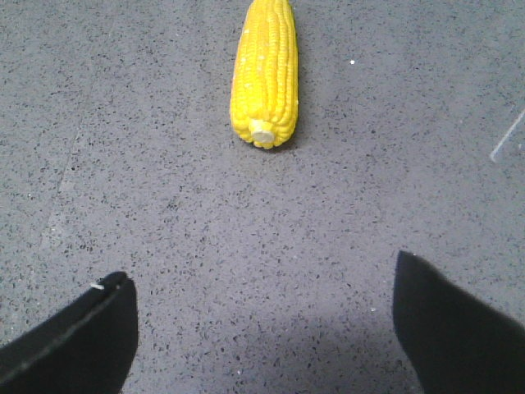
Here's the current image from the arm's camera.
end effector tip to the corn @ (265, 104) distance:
0.19 m.
